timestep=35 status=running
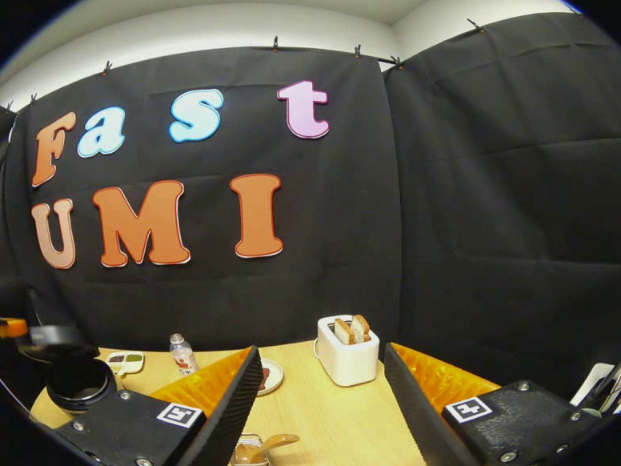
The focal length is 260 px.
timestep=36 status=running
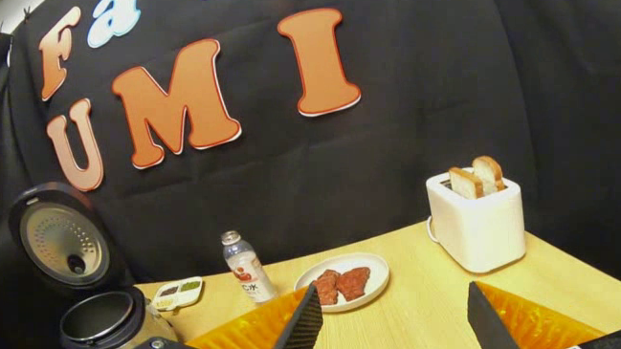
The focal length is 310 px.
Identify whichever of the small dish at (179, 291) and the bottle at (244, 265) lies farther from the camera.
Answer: the small dish
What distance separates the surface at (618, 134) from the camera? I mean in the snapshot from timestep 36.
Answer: 16 inches
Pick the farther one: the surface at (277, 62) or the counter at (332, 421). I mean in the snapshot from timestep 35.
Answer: the surface at (277, 62)
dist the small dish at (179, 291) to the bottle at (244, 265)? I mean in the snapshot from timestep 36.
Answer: 14 inches
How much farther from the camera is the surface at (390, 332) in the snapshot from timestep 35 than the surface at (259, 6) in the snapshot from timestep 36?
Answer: 12 inches
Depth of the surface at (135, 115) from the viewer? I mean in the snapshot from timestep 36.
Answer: 30 inches
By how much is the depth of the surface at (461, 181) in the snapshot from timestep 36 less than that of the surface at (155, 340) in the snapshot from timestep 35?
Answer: 11 inches
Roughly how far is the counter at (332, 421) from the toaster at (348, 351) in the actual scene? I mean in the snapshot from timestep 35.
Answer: 8 inches
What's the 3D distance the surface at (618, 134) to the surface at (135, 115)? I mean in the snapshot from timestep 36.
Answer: 48 inches
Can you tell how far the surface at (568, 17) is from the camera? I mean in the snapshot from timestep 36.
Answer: 17 inches
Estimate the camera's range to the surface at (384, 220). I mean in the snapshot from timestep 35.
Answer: 37 inches
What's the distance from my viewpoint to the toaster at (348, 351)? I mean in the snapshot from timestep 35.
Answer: 21 inches
